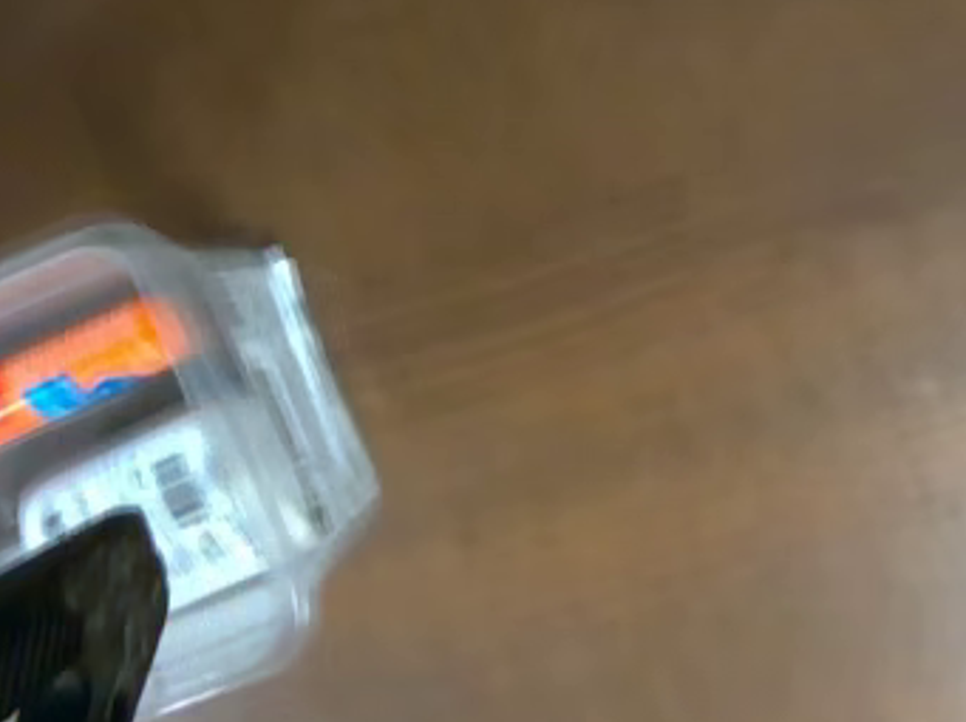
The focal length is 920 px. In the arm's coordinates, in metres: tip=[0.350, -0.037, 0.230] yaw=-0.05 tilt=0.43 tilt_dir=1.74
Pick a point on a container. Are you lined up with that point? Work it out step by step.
Container: pixel (103, 380)
Where the gripper would land: (670, 314)
Gap right in the image ≈ -0.200 m
Gap up in the image ≈ -0.024 m
Image right, in the arm's axes = (cos(yaw), sin(yaw)) = (cos(-0.05), sin(-0.05)) = (0.999, -0.050)
Image up, in the arm's axes = (-sin(yaw), cos(yaw)) = (0.050, 0.999)
Move = gap right * image right + gap up * image up = -0.200 * (0.999, -0.050) + (-0.024) * (0.050, 0.999) = (-0.201, -0.014) m
New position = tip + move = (0.350, -0.037) + (-0.201, -0.014) = (0.149, -0.051) m
Distance to move = sqrt((-0.201)^2 + (-0.014)^2) = 0.201 m
Lined up (within 0.02 m)? 0.201 >= 0.02, so no
